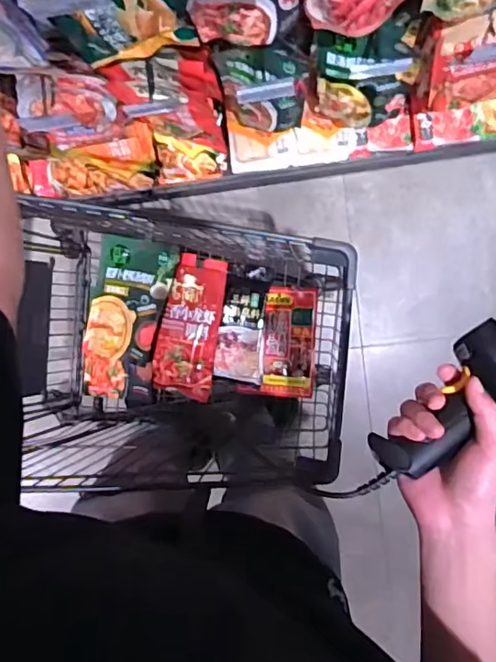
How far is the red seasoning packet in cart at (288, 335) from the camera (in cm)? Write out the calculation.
Edge pixels: (292, 286), (286, 397)
Real size ≈ 21.3 cm
Apparent size = √((292 − 286)² + (397 − 286)²) = 111 px
Focal length ≈ 550 px
Depth = focal length × real size / apparent size = 550 × 21.3 / 111 = 105.5 cm
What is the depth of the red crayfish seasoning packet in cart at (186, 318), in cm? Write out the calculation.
Edge pixels: (199, 257), (179, 394)
Real size ≈ 27.7 cm
Apparent size = √((199 − 179)² + (394 − 257)²) = 138 px
Depth = focal length × real size / apparent size = 550 × 27.7 / 138 = 110.4 cm
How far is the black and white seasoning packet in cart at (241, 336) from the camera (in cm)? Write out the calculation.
Edge pixels: (251, 271), (242, 384)
Real size ≈ 22.0 cm
Apparent size = √((251 − 242)² + (384 − 271)²) = 113 px
Depth = focal length × real size / apparent size = 550 × 22.0 / 113 = 107.1 cm
